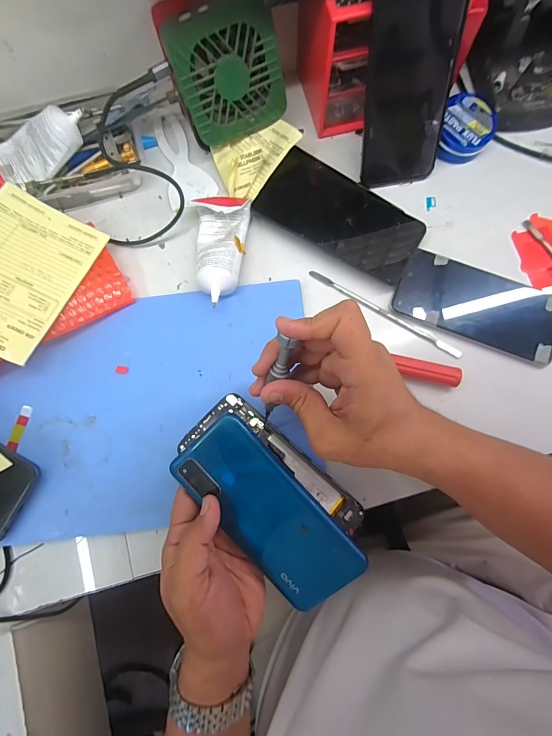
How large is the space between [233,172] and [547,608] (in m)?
0.61

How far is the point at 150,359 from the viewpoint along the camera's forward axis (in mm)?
352

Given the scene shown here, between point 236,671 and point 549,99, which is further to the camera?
point 549,99

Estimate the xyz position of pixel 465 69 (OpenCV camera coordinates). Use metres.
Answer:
(0.221, -0.348, 0.420)

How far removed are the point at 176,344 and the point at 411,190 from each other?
30.0cm

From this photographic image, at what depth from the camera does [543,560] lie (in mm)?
293

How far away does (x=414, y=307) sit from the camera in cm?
35.4

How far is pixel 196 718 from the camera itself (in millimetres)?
268

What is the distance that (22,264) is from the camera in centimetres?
33.9

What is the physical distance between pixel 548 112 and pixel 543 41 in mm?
106

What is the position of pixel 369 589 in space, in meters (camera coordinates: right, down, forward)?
(0.096, 0.227, 0.370)

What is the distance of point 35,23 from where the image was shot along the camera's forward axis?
1.060ft

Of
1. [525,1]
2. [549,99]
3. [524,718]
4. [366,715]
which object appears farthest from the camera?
[549,99]

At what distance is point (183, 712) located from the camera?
271mm

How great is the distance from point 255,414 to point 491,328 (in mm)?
242

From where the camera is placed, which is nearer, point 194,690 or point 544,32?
point 194,690

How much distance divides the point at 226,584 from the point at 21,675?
0.22m

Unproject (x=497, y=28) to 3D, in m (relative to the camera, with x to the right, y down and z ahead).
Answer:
(0.218, -0.335, 0.356)

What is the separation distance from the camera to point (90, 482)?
13.03 inches

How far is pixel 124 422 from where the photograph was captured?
343mm

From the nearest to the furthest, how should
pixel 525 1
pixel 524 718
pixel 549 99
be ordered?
1. pixel 524 718
2. pixel 525 1
3. pixel 549 99

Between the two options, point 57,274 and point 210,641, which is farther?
point 57,274

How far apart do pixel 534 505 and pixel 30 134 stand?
0.56 meters
